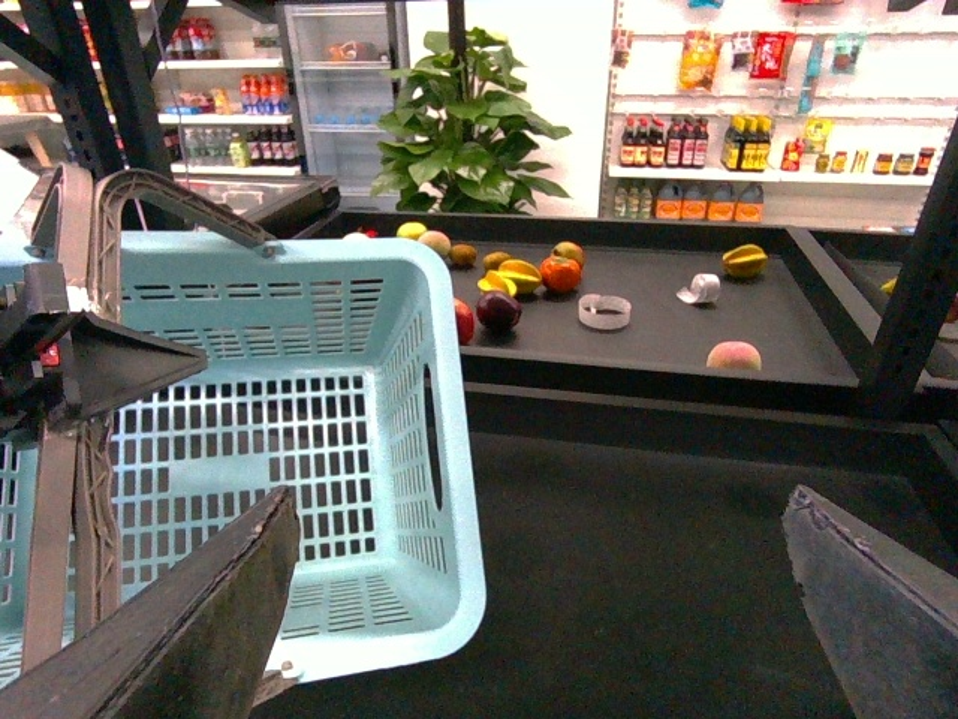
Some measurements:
[request] Would a hand coming straight in from the right edge of the frame pass the yellow star fruit at (x=743, y=259)'s horizontal position before reaching the mango's?
a: yes b: no
[reply] a
[request] To pan the camera from the mango toward the yellow star fruit at (x=743, y=259), which way should it not turn, right or left?
a: left b: right
[reply] a
[request] Imagine arms parked at each side of the frame. Which arm, left or right, would need to stretch more to reach the basket at (x=300, y=403)?
a: right b: left
[reply] a
